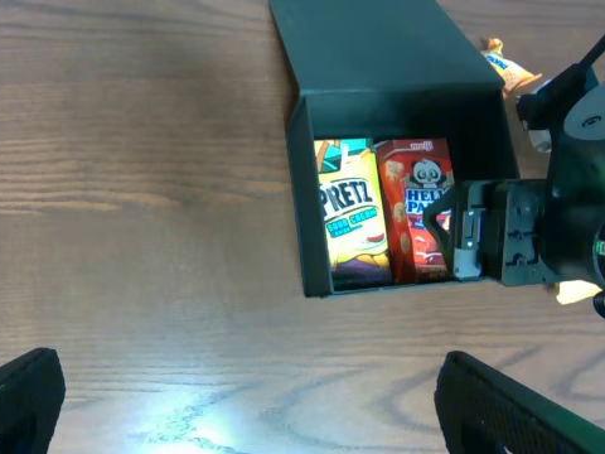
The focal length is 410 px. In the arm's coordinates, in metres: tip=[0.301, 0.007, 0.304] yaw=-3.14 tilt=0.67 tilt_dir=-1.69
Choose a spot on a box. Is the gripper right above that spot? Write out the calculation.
Box: pixel (396, 77)
Going straight down, the gripper lands at: (213, 328)
Error right in the image ≈ 0.164 m
Error up in the image ≈ 0.234 m
Image right, in the arm's axes = (cos(yaw), sin(yaw)) = (cos(-3.14), sin(-3.14)) = (-1.000, -0.002)
Image up, in the arm's axes = (-sin(yaw), cos(yaw)) = (0.002, -1.000)
Move = error right * image right + error up * image up = 0.164 * (-1.000, -0.002) + 0.234 * (0.002, -1.000) = (-0.164, -0.234) m
Target = tip + move = (0.301, 0.007) + (-0.164, -0.234) = (0.137, -0.227) m
Distance to move = sqrt((-0.164)^2 + (-0.234)^2) = 0.286 m
Lined up (within 0.02 m)? 0.286 >= 0.02, so no
